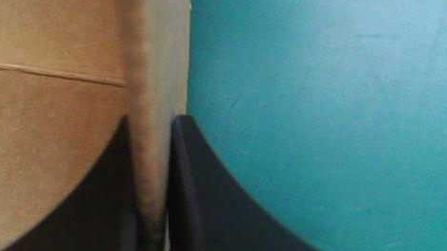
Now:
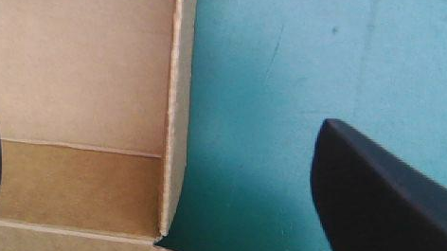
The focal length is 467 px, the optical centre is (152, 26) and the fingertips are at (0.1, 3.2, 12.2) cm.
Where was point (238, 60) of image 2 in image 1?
out of view
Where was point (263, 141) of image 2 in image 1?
[299, 75]
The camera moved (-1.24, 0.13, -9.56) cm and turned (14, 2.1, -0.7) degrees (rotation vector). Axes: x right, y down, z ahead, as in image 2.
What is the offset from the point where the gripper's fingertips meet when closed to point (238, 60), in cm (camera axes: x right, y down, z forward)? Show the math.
Same point in image 1: out of view, so can't triangulate
Estimated depth ≈ 30.9 cm
Right of the camera = (x - centre x) × depth / focal length = (238 - 152) × 30.9 / 467 = 5.7 cm
Down from the camera = (y - centre y) × depth / focal length = (60 - 26) × 30.9 / 467 = 2.2 cm
Offset = (right, down, depth) - fingertips = (5.7, 2.2, 30.9) - (0.1, 3.2, 12.2) = (5.6, -1.0, 18.7) cm
Would the fingertips close on that exact spot? no
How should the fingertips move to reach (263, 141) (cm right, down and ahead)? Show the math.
Same point in image 1: (299, 75)
Lens distortion: small
Without the rotation = (299, 75) rotated by (-14, -2.1, 0.7) degrees = (287, 196)
Parallax in y = 196 - 141 = 55 px
Pixels from centre = 196 - 26 = 170 px
Depth = (focal length × move down - pixels from centre × move ahead) / parallax = (467 × 0.13 - 170 × (-9.56)) / 55 = (60.71 - (-1625.2)) / 55 = 1685.91 / 55 = 30.7 cm
Right of the camera = (x - centre x) × depth / focal length = (263 - 152) × 30.7 / 467 = 7.3 cm
Down from the camera = (y - centre y) × depth / focal length = (141 - 26) × 30.7 / 467 = 7.6 cm
Offset = (right, down, depth) - fingertips = (7.3, 7.6, 30.7) - (0.1, 3.2, 12.2) = (7.2, 4.4, 18.5) cm
Would the fingertips close on that exact spot? no
